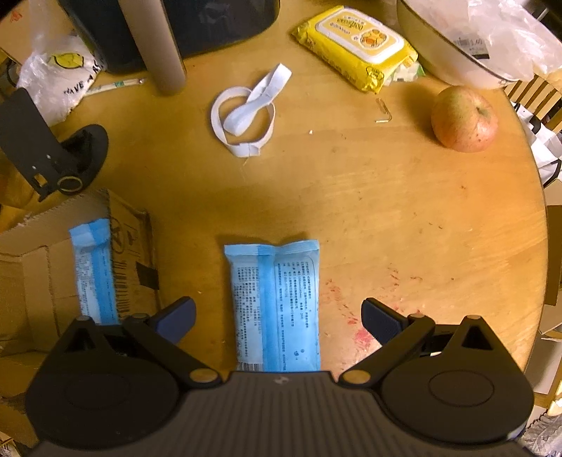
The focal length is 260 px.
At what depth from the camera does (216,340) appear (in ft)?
0.658

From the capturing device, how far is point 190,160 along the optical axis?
0.223 m

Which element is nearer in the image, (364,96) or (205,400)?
(205,400)

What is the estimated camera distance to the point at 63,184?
201 mm

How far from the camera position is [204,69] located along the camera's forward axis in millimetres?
241

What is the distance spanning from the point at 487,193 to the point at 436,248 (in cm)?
11.1

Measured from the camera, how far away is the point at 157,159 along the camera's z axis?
22.3 cm

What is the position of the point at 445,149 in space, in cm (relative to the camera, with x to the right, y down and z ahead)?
(18.0, -9.6, 23.6)

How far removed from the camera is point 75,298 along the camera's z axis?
0.194 meters

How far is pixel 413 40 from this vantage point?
0.226 metres

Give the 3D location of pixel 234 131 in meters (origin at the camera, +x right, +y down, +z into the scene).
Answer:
(-0.046, -0.096, 0.223)

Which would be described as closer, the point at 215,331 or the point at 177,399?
the point at 177,399

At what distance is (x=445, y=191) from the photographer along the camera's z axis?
228 millimetres

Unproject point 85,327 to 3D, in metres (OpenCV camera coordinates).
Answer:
(-0.068, 0.032, 0.066)

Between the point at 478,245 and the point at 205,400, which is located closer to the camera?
the point at 205,400

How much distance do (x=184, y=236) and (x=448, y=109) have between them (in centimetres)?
27.8

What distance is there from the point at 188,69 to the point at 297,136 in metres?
0.159

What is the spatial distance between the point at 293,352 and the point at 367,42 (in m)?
0.302

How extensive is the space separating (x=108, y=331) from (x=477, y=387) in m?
0.112

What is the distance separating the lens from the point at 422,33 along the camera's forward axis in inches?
8.07

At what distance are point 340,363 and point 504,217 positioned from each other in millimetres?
254
